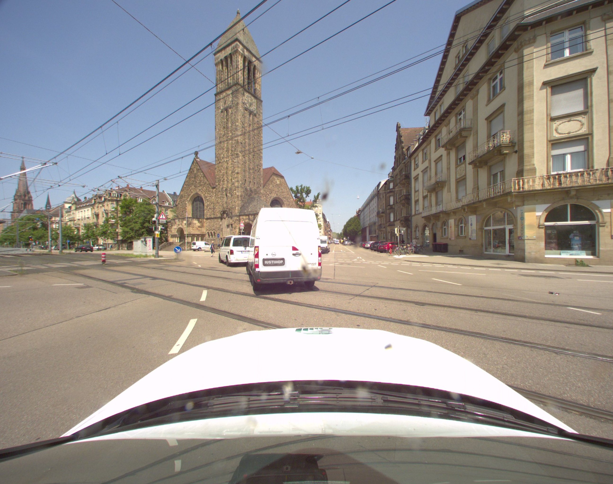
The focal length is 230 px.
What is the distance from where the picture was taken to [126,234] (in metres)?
61.6

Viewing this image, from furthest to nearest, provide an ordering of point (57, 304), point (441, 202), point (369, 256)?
point (441, 202)
point (369, 256)
point (57, 304)

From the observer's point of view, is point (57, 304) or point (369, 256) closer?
point (57, 304)

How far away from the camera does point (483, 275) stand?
1070cm

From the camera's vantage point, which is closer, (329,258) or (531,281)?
(531,281)

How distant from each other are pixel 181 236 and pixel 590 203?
2360 inches

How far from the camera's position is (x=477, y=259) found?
17.8 meters

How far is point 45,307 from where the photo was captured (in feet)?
18.6

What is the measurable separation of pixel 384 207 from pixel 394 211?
8.22 m

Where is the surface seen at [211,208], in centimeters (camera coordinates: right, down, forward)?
(-2134, -672, 4912)

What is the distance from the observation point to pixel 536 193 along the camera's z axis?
586 inches

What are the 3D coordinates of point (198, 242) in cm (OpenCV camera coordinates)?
(-2153, 37, 4402)

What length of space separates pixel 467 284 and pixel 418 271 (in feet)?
12.5

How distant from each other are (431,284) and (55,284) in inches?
554

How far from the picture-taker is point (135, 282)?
8913mm

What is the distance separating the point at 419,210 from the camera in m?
34.7

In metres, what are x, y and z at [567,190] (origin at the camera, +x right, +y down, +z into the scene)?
(15.77, -3.06, 14.11)

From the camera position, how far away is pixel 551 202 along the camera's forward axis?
14584 millimetres

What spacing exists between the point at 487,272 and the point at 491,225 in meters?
9.85

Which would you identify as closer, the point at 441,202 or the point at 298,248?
the point at 298,248

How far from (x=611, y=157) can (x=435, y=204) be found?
16.0 meters

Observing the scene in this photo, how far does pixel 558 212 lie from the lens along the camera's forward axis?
18.8 meters

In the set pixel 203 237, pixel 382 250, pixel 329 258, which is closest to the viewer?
pixel 329 258
